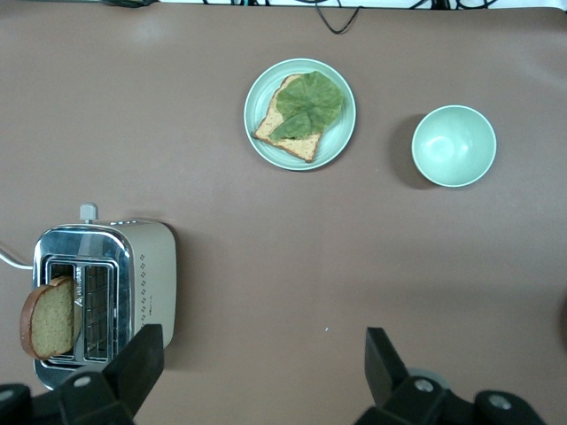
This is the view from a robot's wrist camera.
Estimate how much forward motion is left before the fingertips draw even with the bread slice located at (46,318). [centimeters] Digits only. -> 29.6
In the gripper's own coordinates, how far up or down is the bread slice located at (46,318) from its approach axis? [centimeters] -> down by 10.5
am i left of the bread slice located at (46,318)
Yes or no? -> No
